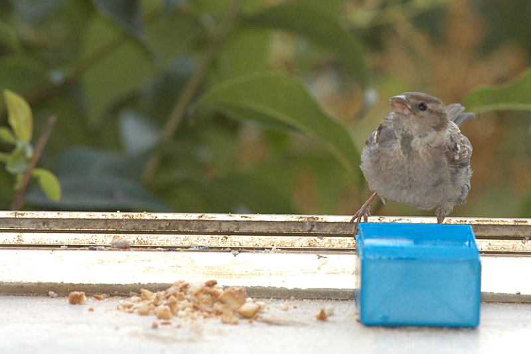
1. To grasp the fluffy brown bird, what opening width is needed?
7.0 cm.
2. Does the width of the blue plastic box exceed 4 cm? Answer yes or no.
Yes.
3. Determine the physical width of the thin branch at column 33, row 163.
0.4 cm.
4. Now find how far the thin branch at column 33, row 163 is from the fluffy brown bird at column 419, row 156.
27.3 cm.
